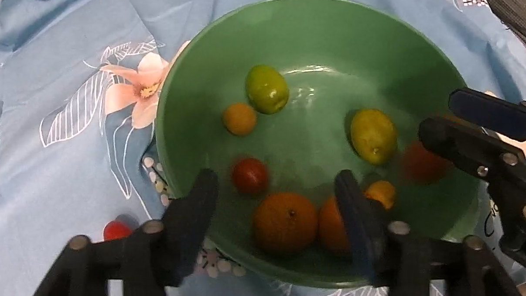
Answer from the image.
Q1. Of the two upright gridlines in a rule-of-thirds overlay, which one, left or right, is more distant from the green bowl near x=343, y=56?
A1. Left.

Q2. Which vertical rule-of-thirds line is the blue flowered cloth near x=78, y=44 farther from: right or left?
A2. Right.

